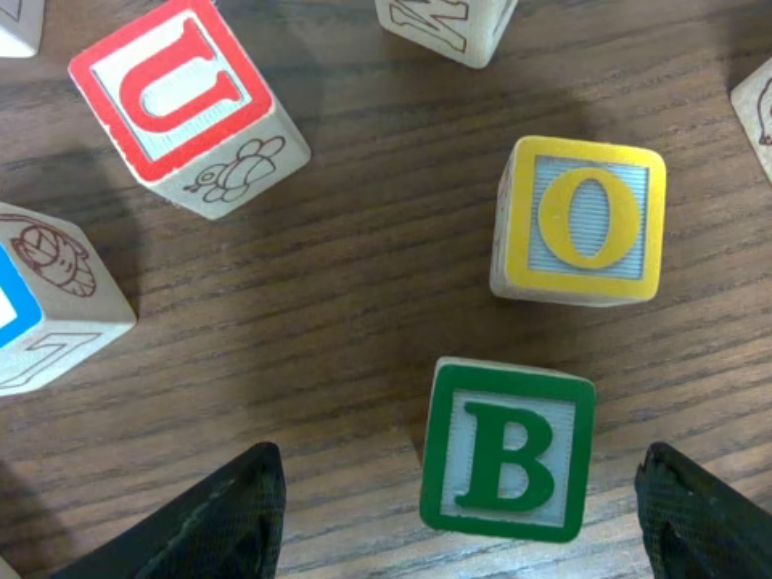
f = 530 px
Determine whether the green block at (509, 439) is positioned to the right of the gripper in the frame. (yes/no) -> Yes.
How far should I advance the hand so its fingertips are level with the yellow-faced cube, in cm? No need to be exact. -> About 3 cm.
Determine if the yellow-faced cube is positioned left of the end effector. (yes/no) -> No.
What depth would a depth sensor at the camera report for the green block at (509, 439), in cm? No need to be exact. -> About 10 cm.
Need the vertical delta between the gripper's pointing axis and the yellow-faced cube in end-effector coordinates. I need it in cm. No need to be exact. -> Up by 4 cm.
